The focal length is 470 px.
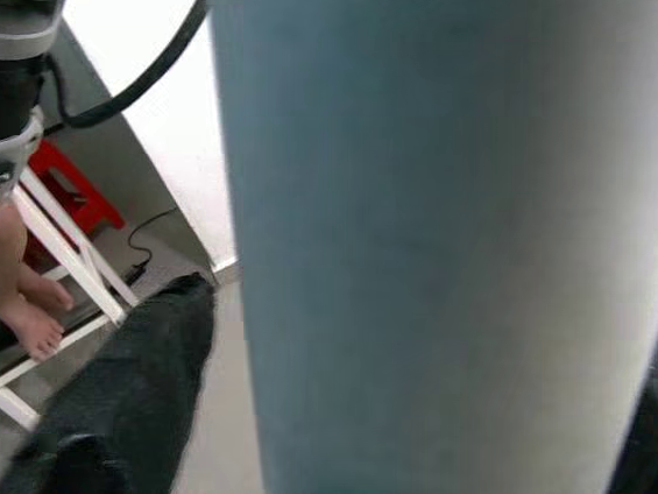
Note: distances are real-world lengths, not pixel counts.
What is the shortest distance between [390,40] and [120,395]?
0.055 m

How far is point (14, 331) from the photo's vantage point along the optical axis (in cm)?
90.3

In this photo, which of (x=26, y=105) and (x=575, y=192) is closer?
(x=575, y=192)

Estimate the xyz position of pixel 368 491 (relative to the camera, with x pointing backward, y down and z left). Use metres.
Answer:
(-0.065, 0.033, -0.005)

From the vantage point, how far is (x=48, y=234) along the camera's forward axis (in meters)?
0.895

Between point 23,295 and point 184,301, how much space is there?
3.397ft

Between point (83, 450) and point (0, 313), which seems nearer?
point (83, 450)

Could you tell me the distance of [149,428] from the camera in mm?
67

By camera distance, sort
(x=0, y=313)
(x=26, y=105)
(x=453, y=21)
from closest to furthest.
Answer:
(x=453, y=21), (x=26, y=105), (x=0, y=313)

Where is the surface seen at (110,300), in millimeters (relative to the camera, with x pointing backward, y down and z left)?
(-986, 112, 460)

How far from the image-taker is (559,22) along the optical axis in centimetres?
4.9

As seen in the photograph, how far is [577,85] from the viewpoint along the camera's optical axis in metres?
0.051

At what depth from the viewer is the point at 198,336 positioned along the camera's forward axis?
8.9cm

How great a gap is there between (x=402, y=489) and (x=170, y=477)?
0.120ft

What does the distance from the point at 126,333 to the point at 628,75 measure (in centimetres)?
7.7

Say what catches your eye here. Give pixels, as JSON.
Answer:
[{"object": "red stool", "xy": [68, 190]}]

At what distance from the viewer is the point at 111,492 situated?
0.197 feet

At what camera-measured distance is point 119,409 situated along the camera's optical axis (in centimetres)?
6.1
